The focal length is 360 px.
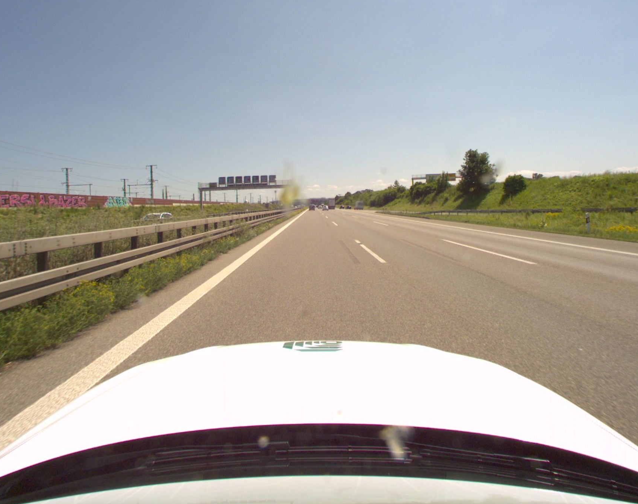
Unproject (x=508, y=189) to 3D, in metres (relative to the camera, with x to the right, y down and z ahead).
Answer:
(28.12, -9.35, 54.14)

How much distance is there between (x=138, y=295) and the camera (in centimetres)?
576

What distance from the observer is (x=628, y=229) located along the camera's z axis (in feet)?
53.4

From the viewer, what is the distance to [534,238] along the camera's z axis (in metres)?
15.8

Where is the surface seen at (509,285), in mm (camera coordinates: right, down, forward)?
(3457, 580, 6861)

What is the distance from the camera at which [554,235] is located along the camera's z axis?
17454mm

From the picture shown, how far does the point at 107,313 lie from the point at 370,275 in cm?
484

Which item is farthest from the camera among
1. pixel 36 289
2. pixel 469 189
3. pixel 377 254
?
pixel 469 189

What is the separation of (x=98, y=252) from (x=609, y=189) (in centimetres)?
4688

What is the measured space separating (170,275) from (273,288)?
2239 millimetres

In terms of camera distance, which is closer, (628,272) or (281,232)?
(628,272)

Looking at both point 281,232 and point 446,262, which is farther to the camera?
point 281,232

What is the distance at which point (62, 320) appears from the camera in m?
4.26

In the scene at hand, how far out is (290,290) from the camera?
6.66 meters

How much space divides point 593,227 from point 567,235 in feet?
14.2

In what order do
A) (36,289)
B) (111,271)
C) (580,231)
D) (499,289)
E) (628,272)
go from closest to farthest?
(36,289) < (111,271) < (499,289) < (628,272) < (580,231)

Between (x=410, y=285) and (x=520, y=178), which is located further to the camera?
(x=520, y=178)

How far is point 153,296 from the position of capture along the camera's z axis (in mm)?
6232

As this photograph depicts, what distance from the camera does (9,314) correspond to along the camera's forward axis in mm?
4057

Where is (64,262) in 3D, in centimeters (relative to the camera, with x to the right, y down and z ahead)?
(-413, 16, 581)

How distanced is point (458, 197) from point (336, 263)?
6701cm

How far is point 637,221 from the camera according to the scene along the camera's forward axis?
19187 millimetres

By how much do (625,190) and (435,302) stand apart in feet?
138
